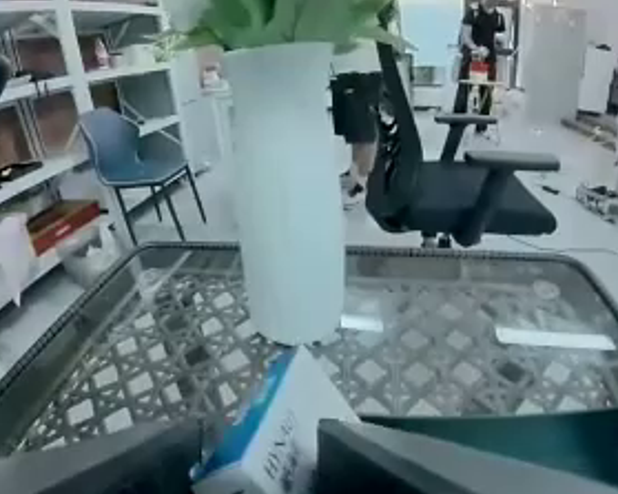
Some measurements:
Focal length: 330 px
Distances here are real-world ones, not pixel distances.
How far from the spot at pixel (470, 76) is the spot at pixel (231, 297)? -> 3832 millimetres
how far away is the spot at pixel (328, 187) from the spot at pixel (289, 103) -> 65 millimetres
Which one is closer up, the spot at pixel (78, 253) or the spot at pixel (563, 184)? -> the spot at pixel (78, 253)
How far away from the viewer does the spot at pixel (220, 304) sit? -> 363 millimetres
